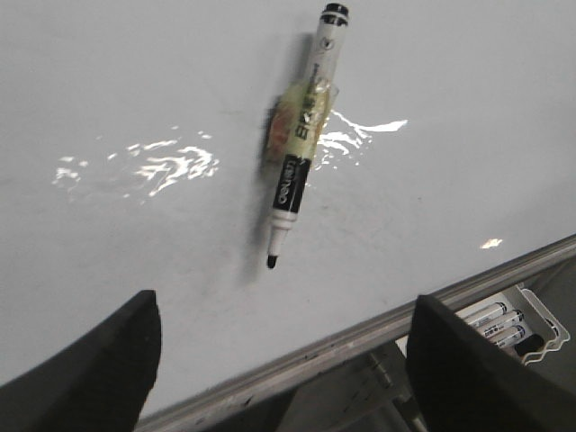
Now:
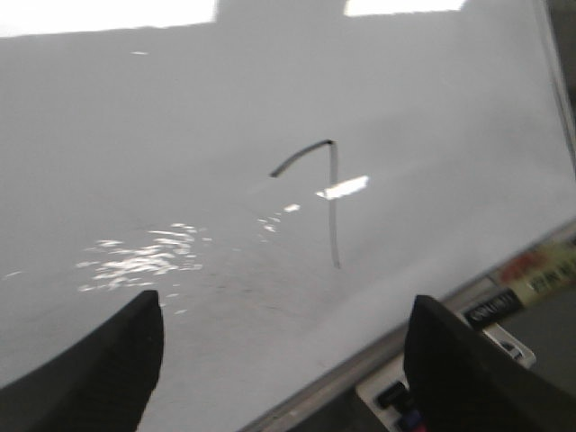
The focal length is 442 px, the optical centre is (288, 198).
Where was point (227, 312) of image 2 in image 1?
[301, 227]
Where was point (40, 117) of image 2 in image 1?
out of view
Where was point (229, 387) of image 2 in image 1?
[291, 305]
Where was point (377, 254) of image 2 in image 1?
[463, 197]
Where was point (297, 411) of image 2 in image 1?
[354, 343]
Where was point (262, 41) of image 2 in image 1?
out of view
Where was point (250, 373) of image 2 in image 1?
[314, 295]
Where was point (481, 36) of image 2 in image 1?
out of view
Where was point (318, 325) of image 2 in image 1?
[389, 260]
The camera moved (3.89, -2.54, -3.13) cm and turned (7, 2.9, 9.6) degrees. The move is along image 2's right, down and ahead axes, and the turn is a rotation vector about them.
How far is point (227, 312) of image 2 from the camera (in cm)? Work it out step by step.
Same point in image 1: (301, 227)
Lens distortion: small
Corrected for the turn = (301, 227) rotated by (-7, -2.9, -9.6) degrees = (288, 281)
Shift in x = 288 - 227 = 61 px
Pixels from centre = 288 - 288 = 0 px
Depth = (focal length · move right - pixels from centre · move ahead) / shift = (442 · 3.89 - 0 · (-3.13)) / 61 = (1719.38 - 0) / 61 = 1719.38 / 61 = 28.2 cm
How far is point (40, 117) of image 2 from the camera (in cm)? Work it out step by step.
Same point in image 1: out of view, so can't triangulate
Depth ≈ 23.8 cm
